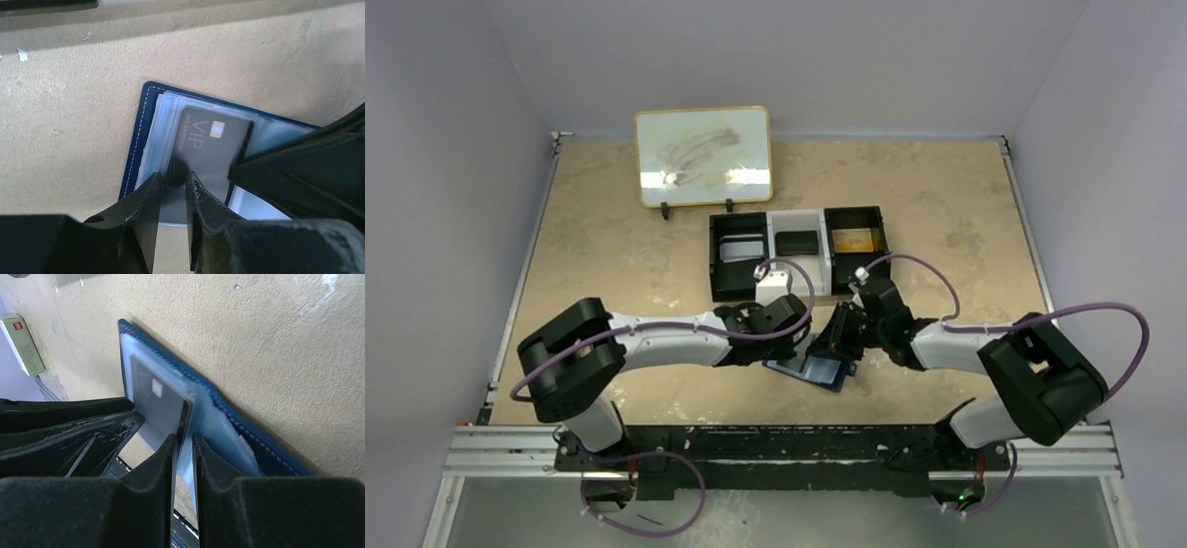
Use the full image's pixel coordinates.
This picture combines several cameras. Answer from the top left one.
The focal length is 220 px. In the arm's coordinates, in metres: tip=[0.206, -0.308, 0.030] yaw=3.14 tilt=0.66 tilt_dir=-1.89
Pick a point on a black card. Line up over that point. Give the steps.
Black card: pixel (213, 145)
Going straight down, the gripper lands at: (170, 171)
Gap right in the image: about 0.032 m
Gap up in the image: about 0.018 m
Image right, in the arm's axes = (cos(yaw), sin(yaw)) = (cos(3.14), sin(3.14)) = (-1.000, 0.002)
Image up, in the arm's axes = (-sin(yaw), cos(yaw)) = (-0.002, -1.000)
Move = gap right * image right + gap up * image up = 0.032 * (-1.000, 0.002) + 0.018 * (-0.002, -1.000) = (-0.032, -0.018) m
Goal = tip + move = (0.206, -0.308) + (-0.032, -0.018) = (0.174, -0.326) m
Length of the move = sqrt((-0.032)^2 + (-0.018)^2) = 0.037 m
Lined up already (within 0.02 m)? 0.037 >= 0.02, so no
